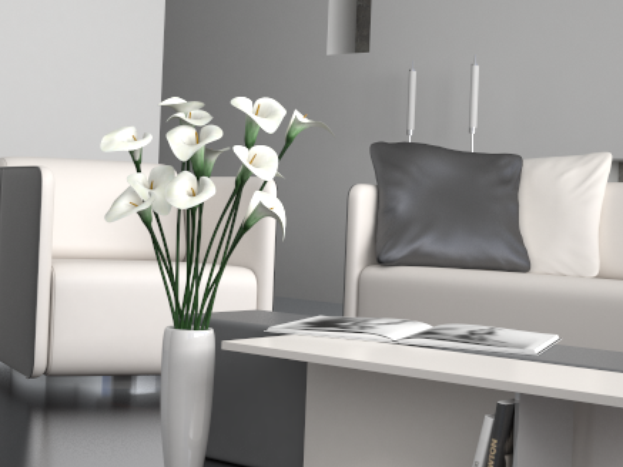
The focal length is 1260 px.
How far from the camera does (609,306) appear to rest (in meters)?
3.89

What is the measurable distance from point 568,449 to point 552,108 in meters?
4.65

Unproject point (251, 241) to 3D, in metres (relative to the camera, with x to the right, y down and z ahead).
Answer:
(-0.19, 0.02, 3.89)

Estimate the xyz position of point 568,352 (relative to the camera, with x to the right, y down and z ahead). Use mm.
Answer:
(493, 229, 2532)

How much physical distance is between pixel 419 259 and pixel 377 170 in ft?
1.19

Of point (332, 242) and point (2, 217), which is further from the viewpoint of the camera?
point (332, 242)

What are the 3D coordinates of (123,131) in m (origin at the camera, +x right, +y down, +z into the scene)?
(-0.38, -0.21, 2.50)

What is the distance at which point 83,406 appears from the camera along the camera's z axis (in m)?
3.42

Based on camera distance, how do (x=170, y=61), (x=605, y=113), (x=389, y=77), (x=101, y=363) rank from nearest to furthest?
(x=101, y=363)
(x=605, y=113)
(x=389, y=77)
(x=170, y=61)

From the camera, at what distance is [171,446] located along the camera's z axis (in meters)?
2.60

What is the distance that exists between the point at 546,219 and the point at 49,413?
2040mm

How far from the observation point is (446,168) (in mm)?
4551

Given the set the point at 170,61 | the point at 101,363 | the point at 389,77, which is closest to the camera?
the point at 101,363

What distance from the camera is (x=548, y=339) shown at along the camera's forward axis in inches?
105

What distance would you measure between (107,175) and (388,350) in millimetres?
2095

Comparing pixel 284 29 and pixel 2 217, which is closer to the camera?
pixel 2 217

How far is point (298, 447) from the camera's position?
2.69 meters

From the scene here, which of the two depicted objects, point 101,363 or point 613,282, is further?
point 613,282

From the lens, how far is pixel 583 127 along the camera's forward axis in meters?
6.59

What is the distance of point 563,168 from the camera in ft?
15.2

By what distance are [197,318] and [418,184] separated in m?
1.96

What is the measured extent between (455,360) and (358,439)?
364mm

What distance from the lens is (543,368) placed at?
2256mm
